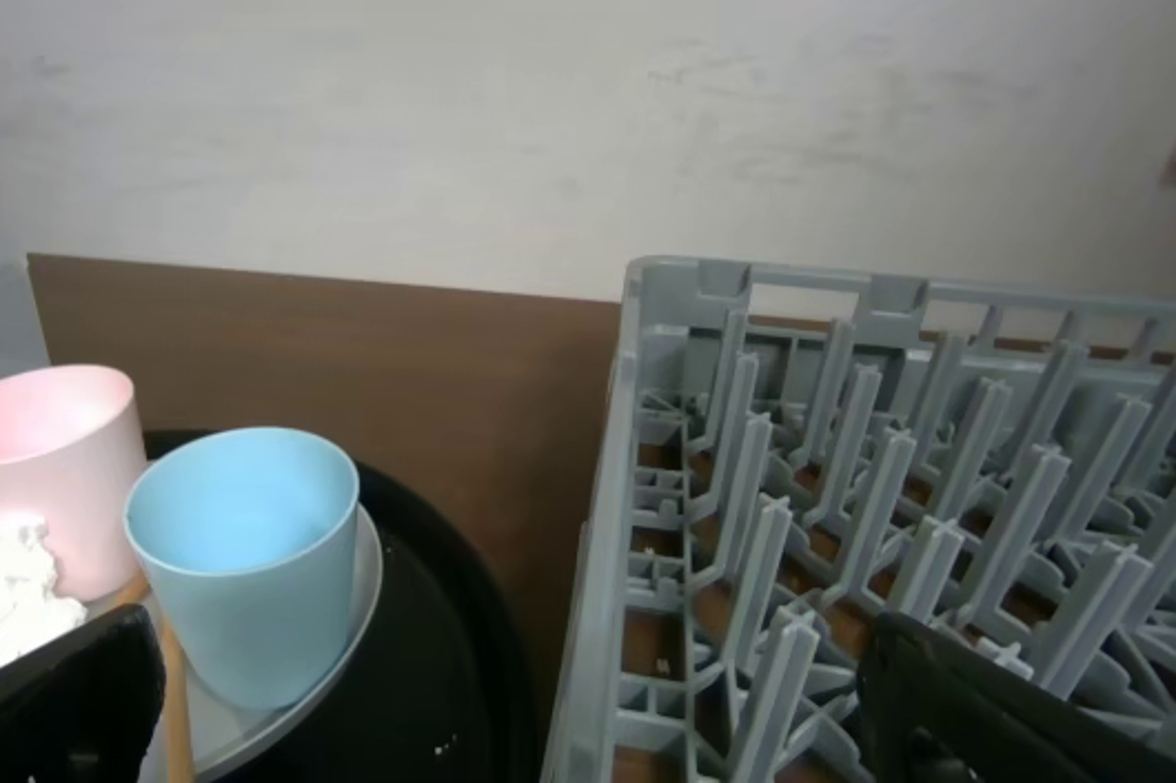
From the image, estimate how long the small blue cup near (242, 506) really is. No need to be exact. Say it as you would aloud. ninety-seven millimetres
How wide does the small blue cup near (242, 506) measure? No need to be exact. Say it as you would aloud. sixty-six millimetres
Which of the pink cup near (41, 424) or the pale plate near (231, 730) is the shorter distance from the camera? the pale plate
